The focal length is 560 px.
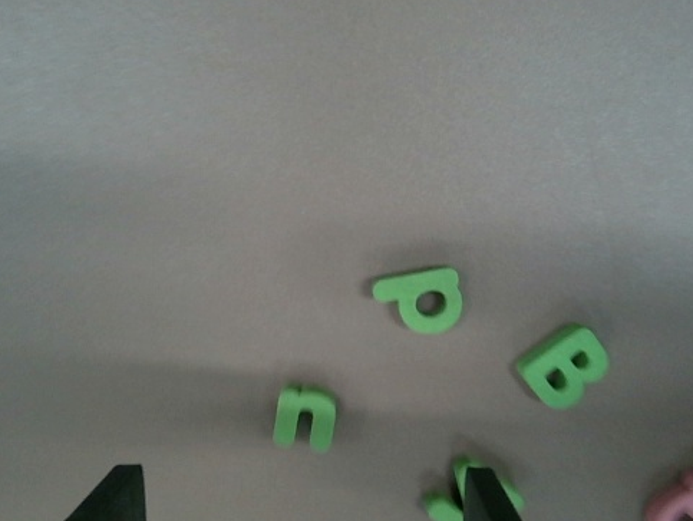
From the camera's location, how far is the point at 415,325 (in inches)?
8.29

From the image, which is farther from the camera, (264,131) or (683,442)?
(683,442)

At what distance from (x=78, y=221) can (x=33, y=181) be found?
0.069ft

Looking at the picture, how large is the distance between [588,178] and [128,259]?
177 millimetres

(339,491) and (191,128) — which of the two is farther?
(339,491)

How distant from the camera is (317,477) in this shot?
0.750ft

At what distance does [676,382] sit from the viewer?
8.97 inches

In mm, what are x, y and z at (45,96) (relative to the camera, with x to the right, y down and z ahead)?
(-108, -58, 199)

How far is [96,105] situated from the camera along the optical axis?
0.200m

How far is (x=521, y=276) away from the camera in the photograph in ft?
0.714

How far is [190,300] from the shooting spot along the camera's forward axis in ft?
0.701

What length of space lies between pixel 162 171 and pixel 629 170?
0.174 m

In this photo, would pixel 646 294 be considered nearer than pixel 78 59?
No

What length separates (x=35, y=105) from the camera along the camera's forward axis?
0.199 metres

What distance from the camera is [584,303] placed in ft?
0.723

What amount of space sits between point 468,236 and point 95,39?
152mm

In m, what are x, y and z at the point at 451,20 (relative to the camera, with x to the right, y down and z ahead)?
(0.037, -0.084, 0.201)

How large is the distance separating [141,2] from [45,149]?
0.206 ft

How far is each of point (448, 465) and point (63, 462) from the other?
0.525 feet

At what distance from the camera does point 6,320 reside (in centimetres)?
21.2

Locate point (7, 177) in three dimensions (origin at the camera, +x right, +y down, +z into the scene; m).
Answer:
(-0.124, -0.030, 0.203)
